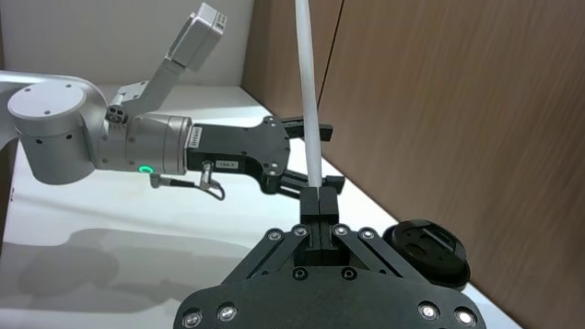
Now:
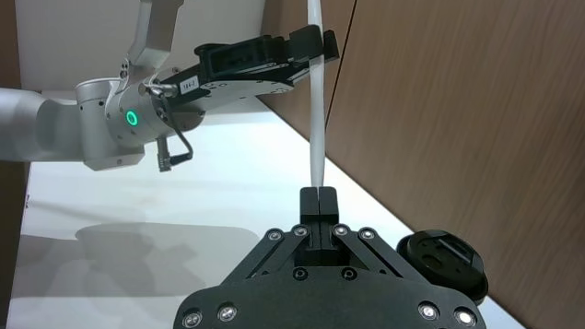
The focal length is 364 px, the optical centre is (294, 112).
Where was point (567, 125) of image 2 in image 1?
[547, 116]
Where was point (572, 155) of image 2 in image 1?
[552, 145]
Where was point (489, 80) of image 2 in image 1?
[474, 73]
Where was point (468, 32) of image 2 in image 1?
[453, 26]
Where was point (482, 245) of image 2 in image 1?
[466, 234]
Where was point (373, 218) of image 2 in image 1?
[361, 210]
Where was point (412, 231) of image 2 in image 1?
[396, 221]
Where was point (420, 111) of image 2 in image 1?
[407, 104]
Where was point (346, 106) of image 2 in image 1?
[335, 99]
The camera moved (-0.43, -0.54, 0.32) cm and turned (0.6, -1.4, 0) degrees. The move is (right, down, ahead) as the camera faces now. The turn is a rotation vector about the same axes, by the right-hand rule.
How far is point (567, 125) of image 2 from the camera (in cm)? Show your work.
Match in image 1: (547, 116)
Lens distortion: small
Without the rotation = (547, 116) rotated by (-0.6, 1.4, 0) degrees = (560, 120)
Parallax in x = 560 - 567 = -7 px, too small to triangulate
Estimated depth ~ 38.6 cm
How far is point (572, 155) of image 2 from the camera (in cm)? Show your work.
Match in image 1: (552, 145)
Lens distortion: small
Without the rotation = (552, 145) rotated by (-0.6, 1.4, 0) degrees = (566, 149)
Parallax in x = 566 - 572 = -6 px, too small to triangulate
Estimated depth ~ 38.3 cm
